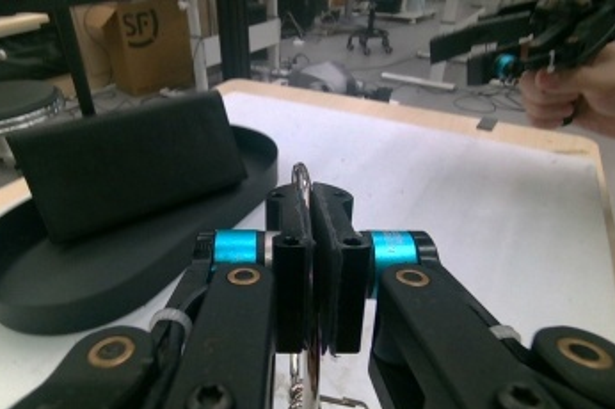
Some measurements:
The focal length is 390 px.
Question: how long is the black wallet near (116, 164) actually, not in the image
Report lengths in mm.
Answer: 184

Question: Does the black wallet near (116, 164) surpass 200 millimetres in width?
Answer: Nope.

